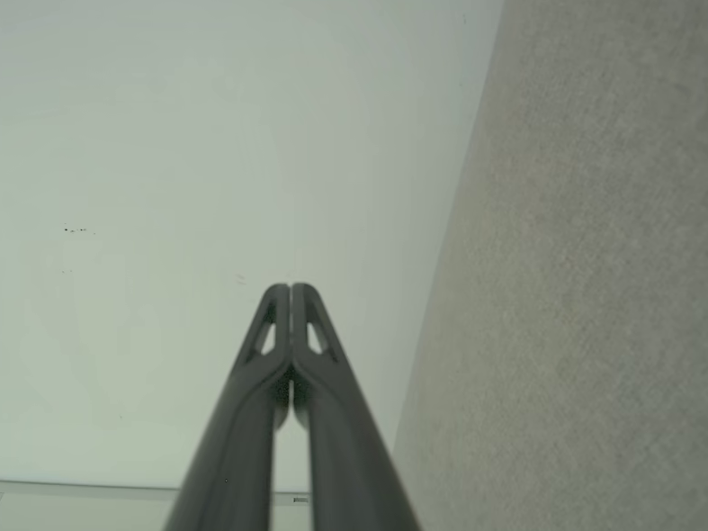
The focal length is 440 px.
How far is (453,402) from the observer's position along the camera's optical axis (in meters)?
0.381

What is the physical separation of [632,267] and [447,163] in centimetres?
44.8

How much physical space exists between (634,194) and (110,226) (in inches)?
25.58

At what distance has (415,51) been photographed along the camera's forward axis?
533 mm

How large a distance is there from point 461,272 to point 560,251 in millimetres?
139

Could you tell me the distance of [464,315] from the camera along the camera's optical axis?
36.4cm

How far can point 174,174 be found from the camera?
23.19 inches

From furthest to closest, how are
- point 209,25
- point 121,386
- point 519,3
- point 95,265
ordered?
point 121,386 > point 95,265 > point 209,25 > point 519,3

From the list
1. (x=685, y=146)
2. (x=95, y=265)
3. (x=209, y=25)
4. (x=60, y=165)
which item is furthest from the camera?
(x=95, y=265)

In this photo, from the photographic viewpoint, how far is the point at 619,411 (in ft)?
0.650

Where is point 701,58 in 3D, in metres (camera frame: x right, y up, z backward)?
(0.117, 0.071, -0.163)

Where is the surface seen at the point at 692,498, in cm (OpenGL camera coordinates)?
(11.8, -8.1, -16.5)

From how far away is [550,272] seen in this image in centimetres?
24.7

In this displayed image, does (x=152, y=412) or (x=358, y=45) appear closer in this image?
(x=358, y=45)

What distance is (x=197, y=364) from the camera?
80.5 cm

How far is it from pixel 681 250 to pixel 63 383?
0.980 m

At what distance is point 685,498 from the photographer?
0.167m

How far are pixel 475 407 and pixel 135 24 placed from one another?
21.17 inches

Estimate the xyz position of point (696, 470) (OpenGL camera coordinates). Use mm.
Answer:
(118, -71, -164)

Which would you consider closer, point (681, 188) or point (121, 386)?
point (681, 188)

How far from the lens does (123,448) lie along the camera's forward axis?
93.1cm

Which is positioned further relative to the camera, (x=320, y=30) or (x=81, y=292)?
(x=81, y=292)

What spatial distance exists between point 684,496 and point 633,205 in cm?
10.9
